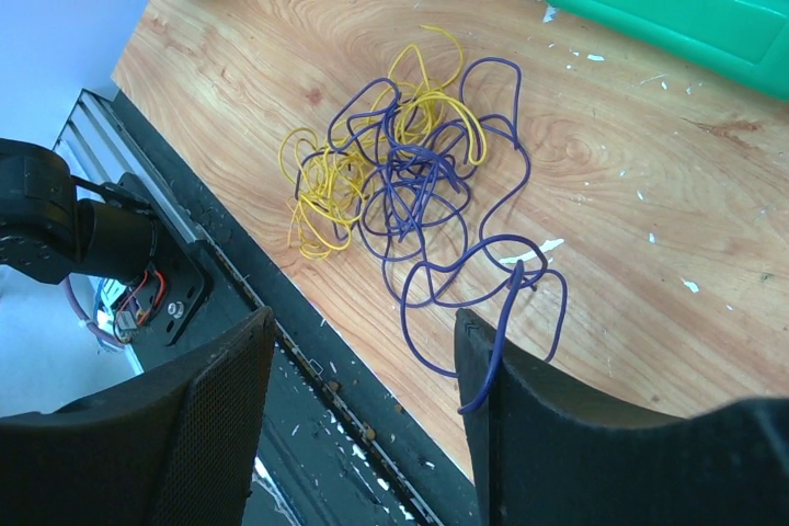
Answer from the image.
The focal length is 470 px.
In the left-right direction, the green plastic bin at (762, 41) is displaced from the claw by 14 centimeters to the right.
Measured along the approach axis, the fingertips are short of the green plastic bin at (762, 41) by 9 centimeters.
